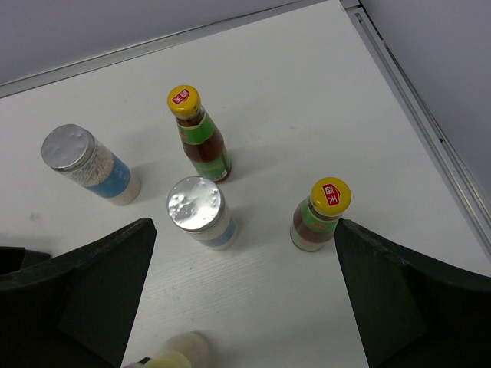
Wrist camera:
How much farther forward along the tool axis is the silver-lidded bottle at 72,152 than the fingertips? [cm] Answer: around 16.3 cm
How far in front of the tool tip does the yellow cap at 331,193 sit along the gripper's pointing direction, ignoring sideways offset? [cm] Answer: around 7.7 cm
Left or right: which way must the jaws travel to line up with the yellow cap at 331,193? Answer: right
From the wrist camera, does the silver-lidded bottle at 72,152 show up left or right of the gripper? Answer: left
